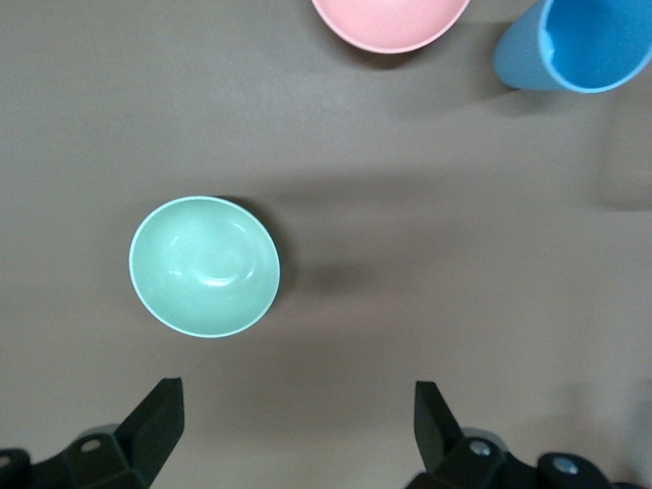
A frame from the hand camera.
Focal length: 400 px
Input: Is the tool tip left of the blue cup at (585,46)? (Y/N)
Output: Y
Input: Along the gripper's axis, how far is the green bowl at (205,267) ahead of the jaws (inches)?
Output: The fingertips would draw even with the green bowl at (205,267) after a forward move of 9.5 in.
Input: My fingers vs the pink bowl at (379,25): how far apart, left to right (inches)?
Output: To line the gripper up with the pink bowl at (379,25), it needs to move 2.2 in to the right.
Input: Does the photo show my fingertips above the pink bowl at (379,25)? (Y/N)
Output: N.
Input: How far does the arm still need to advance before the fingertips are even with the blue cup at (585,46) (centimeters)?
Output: Looking down the gripper's axis, the fingertips are behind the blue cup at (585,46) by 18.0 cm.
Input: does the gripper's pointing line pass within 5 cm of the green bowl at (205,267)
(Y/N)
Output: N
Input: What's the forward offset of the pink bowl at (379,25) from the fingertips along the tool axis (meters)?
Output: Along where the gripper points, the separation between its tips and the pink bowl at (379,25) is 0.202 m.
